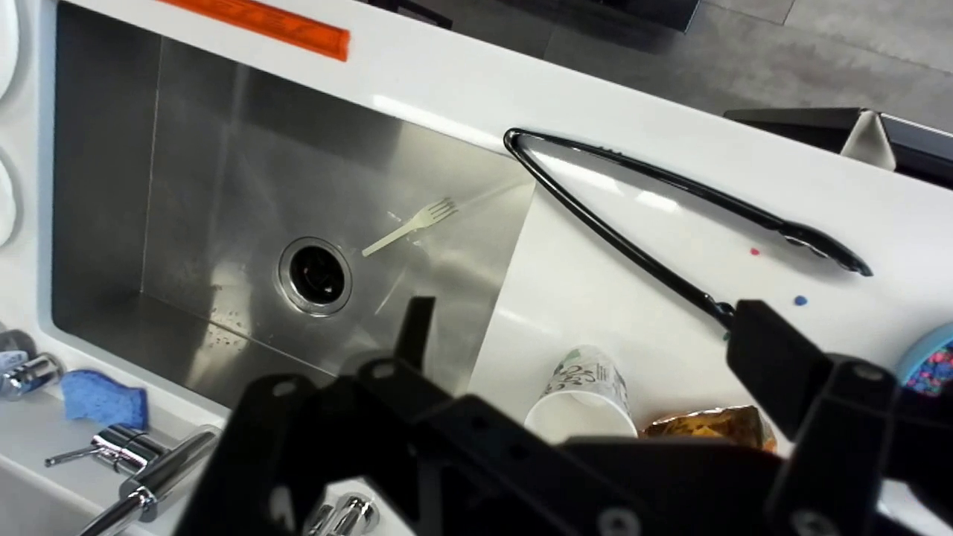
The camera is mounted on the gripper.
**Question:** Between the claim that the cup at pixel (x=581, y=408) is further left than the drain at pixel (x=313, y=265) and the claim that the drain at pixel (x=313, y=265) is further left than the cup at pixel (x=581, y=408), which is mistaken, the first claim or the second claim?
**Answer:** the first claim

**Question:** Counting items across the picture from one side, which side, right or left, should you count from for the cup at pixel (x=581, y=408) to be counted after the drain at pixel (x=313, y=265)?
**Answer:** left

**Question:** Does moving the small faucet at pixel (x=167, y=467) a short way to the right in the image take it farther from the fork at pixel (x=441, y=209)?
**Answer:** no

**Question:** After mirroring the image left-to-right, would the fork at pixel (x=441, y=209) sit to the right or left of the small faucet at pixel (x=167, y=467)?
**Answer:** left

